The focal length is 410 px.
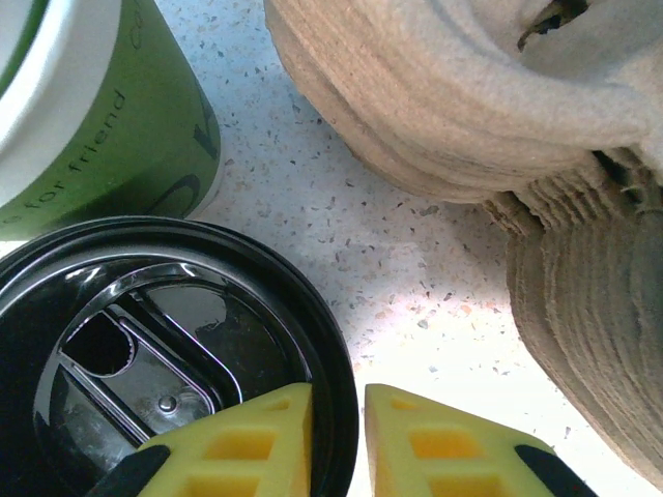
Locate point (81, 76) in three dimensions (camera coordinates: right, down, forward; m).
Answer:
(-0.040, -0.028, 0.064)

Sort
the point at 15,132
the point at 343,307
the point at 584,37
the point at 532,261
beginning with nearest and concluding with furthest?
the point at 15,132 < the point at 584,37 < the point at 532,261 < the point at 343,307

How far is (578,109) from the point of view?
2.19 inches

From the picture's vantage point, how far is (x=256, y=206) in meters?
0.16

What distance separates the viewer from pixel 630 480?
0.15 metres

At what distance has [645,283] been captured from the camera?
6.5 cm

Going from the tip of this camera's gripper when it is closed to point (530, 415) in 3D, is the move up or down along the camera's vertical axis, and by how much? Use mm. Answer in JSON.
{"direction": "down", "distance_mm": 27}

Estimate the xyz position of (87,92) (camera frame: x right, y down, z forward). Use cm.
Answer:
(-4.1, -2.7, 6.7)

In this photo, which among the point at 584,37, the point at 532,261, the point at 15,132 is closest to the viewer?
the point at 15,132

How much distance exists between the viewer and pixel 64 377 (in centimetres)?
10.3

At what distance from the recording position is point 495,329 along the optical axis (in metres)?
0.15

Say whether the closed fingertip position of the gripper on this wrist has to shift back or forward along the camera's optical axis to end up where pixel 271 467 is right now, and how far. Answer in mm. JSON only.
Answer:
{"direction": "back", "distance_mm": 35}

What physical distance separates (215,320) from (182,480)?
0.05 metres

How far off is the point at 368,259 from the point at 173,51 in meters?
0.10

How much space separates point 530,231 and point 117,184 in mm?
101

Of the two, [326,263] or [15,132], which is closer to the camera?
[15,132]

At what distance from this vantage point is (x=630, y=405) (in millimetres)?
77

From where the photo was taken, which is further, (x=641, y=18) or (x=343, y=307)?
(x=343, y=307)

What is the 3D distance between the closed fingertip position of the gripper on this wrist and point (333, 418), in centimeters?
0.7

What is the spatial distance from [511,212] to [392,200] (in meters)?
0.06

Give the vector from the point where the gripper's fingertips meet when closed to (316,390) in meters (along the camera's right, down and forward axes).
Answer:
(-0.005, -0.002, 0.003)

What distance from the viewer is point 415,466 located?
58mm

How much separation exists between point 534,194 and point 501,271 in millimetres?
73

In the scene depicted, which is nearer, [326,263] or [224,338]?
[224,338]

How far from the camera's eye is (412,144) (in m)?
0.08

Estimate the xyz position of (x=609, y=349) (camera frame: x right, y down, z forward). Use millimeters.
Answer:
(51, 18, 74)

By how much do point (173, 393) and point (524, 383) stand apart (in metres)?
0.12
